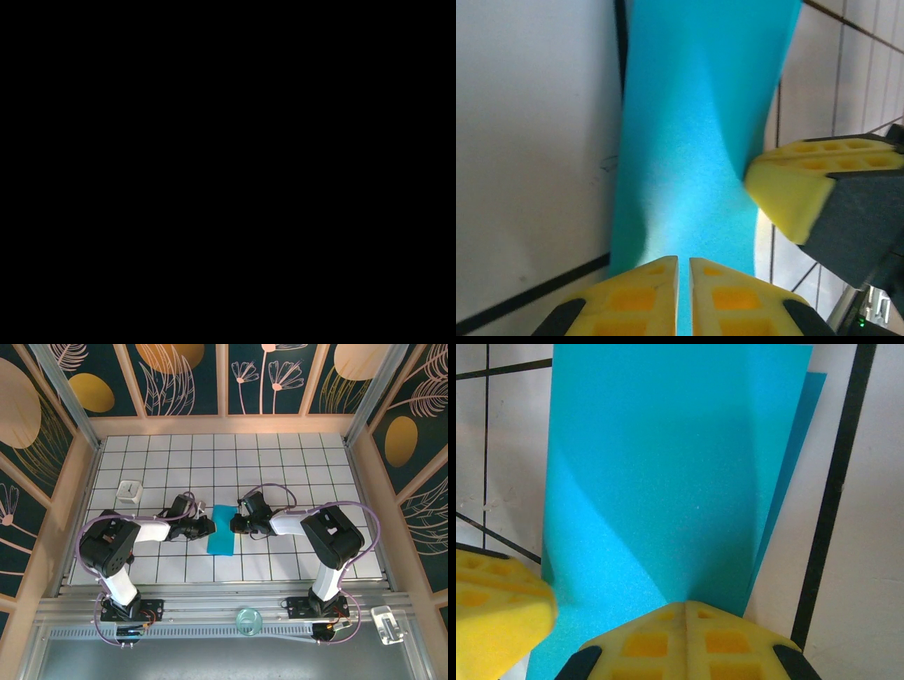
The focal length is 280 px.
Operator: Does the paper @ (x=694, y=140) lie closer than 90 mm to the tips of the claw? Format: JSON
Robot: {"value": true}
